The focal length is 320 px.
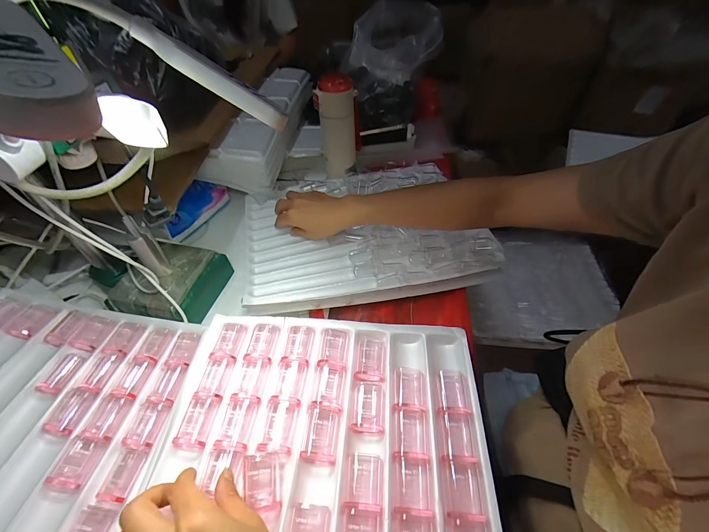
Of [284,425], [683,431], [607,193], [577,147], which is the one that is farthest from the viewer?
[577,147]

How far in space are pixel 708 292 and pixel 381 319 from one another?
0.349 metres

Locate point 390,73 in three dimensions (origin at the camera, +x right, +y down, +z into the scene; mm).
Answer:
(72, -385, 642)

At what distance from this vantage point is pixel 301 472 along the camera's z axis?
28.5 cm

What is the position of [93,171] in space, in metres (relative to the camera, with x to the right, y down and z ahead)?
(-0.272, -0.099, 0.335)

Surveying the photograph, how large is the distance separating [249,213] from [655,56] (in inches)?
57.44

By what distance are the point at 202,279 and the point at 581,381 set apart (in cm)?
47.8

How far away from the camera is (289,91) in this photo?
77.9 centimetres

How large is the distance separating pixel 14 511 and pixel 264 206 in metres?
0.503

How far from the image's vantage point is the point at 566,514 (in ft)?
0.941

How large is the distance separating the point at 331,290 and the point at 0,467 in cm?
43.6

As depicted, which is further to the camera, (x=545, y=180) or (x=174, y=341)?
(x=174, y=341)

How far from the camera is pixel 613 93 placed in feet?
3.794

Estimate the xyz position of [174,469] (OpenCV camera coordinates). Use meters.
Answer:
(-0.168, 0.189, 0.298)

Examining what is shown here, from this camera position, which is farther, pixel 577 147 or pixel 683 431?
pixel 577 147

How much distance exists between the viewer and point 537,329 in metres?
0.773

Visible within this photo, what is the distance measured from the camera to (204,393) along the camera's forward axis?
0.329m

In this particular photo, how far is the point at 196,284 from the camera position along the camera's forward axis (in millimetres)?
470

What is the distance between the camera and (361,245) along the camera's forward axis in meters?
0.501

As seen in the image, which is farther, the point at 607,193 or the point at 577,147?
the point at 577,147

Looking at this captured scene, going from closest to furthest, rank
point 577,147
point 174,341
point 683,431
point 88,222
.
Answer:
point 683,431, point 174,341, point 88,222, point 577,147

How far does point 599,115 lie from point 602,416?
138.3cm

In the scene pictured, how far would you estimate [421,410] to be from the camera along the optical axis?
0.315 meters
